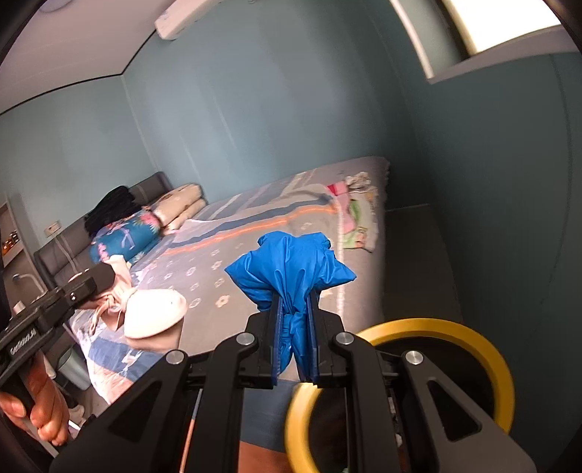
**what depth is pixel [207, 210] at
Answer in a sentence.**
Pixel [207, 210] appears at a camera distance of 2.04 m.

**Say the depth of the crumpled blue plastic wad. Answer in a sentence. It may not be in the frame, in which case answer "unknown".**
The crumpled blue plastic wad sits 0.12 m from the camera.

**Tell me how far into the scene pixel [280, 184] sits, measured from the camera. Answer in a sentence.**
The distance between the lens and pixel [280, 184] is 1.72 m.

